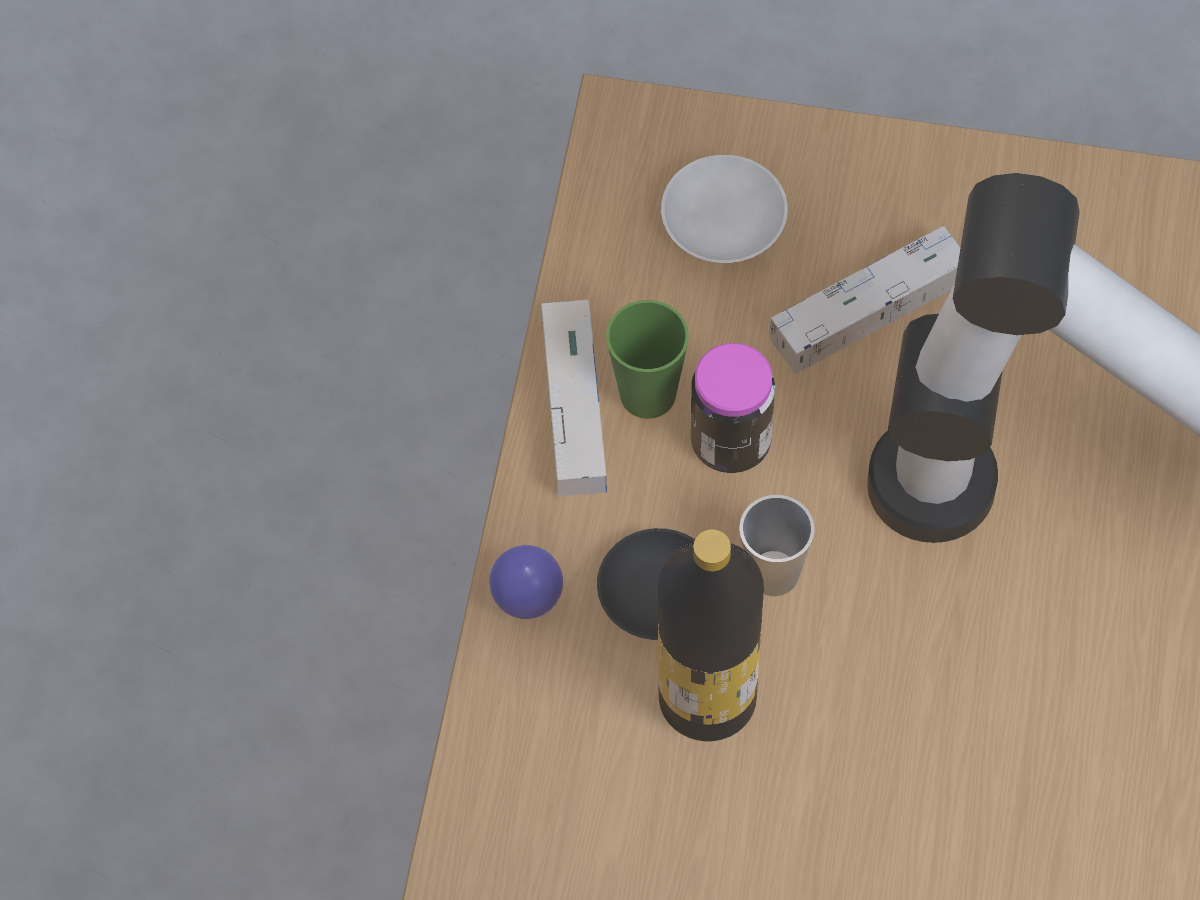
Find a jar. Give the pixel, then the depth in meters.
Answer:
[732,408], 2.887 meters

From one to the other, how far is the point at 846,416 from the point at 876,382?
0.046m

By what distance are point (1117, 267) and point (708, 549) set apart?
0.673 m

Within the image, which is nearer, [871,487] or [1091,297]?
[1091,297]

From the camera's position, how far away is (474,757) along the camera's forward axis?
2.872 metres

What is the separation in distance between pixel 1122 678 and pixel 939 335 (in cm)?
39.9

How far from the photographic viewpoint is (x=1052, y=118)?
412.2cm

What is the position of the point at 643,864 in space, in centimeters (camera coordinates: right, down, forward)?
(3.8, 36.2, 282.4)

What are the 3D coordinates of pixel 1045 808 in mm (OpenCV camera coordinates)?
(391, 315, 2841)

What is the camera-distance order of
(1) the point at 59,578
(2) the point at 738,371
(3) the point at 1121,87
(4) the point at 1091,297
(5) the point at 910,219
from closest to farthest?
1. (4) the point at 1091,297
2. (2) the point at 738,371
3. (5) the point at 910,219
4. (1) the point at 59,578
5. (3) the point at 1121,87

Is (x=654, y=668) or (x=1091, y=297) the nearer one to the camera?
(x=1091, y=297)

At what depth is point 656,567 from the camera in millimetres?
2950

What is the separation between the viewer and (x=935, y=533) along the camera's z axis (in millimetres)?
2938

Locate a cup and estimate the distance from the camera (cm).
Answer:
[777,540], 293.9 cm

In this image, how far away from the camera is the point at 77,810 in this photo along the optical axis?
371.7cm

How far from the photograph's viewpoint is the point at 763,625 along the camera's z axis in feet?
9.599

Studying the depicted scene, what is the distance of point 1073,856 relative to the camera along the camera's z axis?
2.820 metres

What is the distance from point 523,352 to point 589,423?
120 millimetres

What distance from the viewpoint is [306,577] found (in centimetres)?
384.6
